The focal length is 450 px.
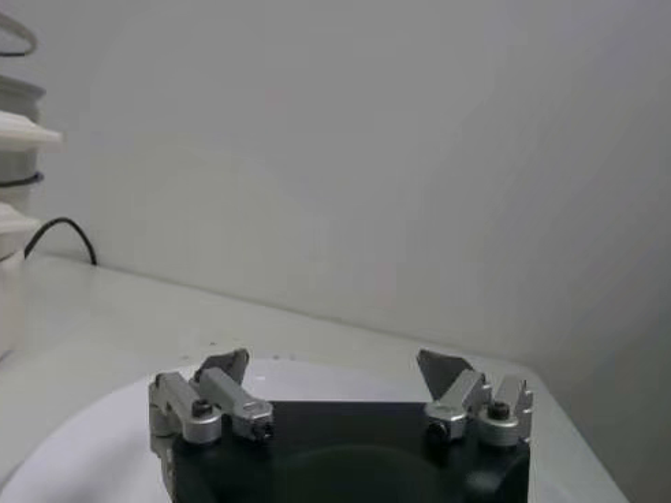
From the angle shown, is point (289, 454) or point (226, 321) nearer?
point (289, 454)

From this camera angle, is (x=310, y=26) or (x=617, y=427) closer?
(x=310, y=26)

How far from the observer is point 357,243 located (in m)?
0.583

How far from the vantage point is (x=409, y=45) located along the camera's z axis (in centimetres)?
53.0

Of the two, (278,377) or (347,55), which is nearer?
(278,377)

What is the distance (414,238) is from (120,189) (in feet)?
1.339

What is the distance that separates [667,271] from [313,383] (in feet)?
1.482

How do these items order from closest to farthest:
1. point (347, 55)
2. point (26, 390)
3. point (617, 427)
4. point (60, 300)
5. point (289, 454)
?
point (289, 454), point (26, 390), point (60, 300), point (347, 55), point (617, 427)

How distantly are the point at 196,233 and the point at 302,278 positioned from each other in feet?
0.525

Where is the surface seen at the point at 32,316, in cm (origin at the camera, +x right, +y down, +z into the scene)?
(-31.4, 6.7, 44.3)

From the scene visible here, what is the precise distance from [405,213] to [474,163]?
10.2 centimetres

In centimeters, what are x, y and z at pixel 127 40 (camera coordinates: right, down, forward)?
(-27.9, -28.3, 58.3)

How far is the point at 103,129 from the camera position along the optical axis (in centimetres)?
60.4

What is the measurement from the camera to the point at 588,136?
52.6cm

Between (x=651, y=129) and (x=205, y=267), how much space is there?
567 mm

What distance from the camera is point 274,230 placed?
0.593 meters

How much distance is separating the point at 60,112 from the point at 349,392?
557 mm

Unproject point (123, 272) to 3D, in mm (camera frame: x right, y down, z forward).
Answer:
(-304, 30, 624)

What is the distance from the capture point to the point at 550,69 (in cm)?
51.7

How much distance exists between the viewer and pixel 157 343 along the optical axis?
0.442 metres

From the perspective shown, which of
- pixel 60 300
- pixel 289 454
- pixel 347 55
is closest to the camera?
pixel 289 454

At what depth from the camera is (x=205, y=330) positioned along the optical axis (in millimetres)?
494

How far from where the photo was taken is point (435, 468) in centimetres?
13.4
